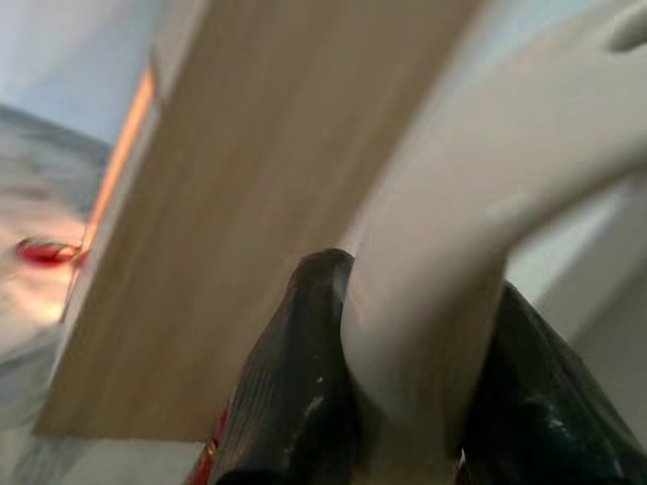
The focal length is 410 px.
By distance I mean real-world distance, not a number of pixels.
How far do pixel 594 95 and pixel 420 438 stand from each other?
2.26 inches

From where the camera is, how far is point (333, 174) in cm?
87.7

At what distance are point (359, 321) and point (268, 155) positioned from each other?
783 millimetres

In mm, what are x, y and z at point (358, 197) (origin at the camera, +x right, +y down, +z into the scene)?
(77, -87, 926)

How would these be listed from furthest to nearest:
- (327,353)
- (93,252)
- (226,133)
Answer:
1. (93,252)
2. (226,133)
3. (327,353)

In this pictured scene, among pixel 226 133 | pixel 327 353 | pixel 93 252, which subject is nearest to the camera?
pixel 327 353

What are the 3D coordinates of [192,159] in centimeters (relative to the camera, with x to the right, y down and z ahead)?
(-24.7, -14.5, 77.0)

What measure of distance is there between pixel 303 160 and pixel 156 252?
35.0 cm

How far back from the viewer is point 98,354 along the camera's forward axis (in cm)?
87.2

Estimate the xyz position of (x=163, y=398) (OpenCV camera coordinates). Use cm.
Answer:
(-39.4, 39.8, 100.0)

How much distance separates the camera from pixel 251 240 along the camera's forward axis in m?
0.881

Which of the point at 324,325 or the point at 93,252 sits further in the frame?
the point at 93,252

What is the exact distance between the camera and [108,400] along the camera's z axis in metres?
0.941

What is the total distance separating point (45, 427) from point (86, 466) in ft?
0.408

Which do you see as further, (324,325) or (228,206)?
(228,206)

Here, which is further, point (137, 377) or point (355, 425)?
point (137, 377)

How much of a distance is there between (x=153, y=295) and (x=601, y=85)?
90.3 cm

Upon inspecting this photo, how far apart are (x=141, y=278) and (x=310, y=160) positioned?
1.384 feet

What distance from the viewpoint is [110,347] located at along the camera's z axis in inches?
34.45

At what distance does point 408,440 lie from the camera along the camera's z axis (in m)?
0.063

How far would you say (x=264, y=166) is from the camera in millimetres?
821

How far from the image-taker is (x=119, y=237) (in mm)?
785

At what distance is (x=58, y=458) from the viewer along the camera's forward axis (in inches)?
35.27
